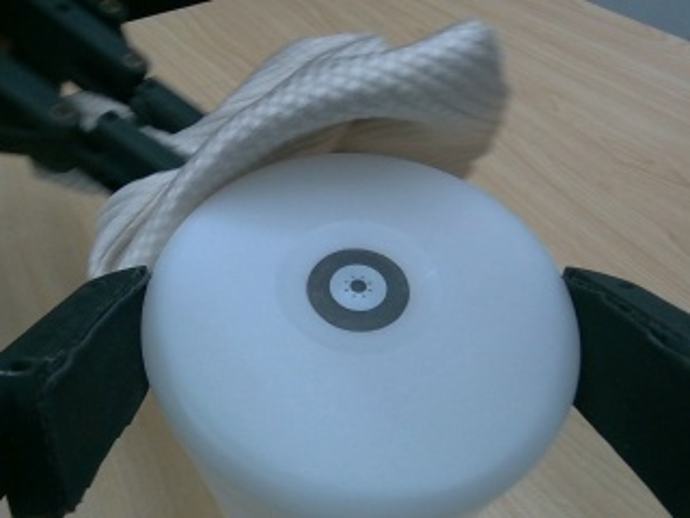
Between the cylinder at 356,365 and the surface at 136,63, which is further from where the shot was taken? Reply in plain English.
=> Given the surface at 136,63 and the cylinder at 356,365, the farther one from the lens is the surface at 136,63.
If you measured straight from the surface at 563,383 to the surface at 216,232 with a ruler, what would you get, in inches? Reply in plain English.
=> Taking depth into account, the surface at 563,383 and the surface at 216,232 are 2.4 inches apart.
The surface at 492,24 vs the surface at 361,285, which is nearer the lens? Reply in plain English.
=> Checking the surface at 492,24 against the surface at 361,285, the one with less depth is the surface at 361,285.
Tell me if the surface at 216,232 is nearer to the camera than 6 inches. Write 1 for yes and 0 for no.
=> 1
What is the distance between the camera and the surface at 563,383, in inches? Reply in plain English.
=> The surface at 563,383 lies at roughly 2.8 inches from the camera.
Looking at this photo, what's the depth of the surface at 423,473, in inches? Reply in plain English.
=> The z-distance from the camera to the surface at 423,473 is 2.4 inches.
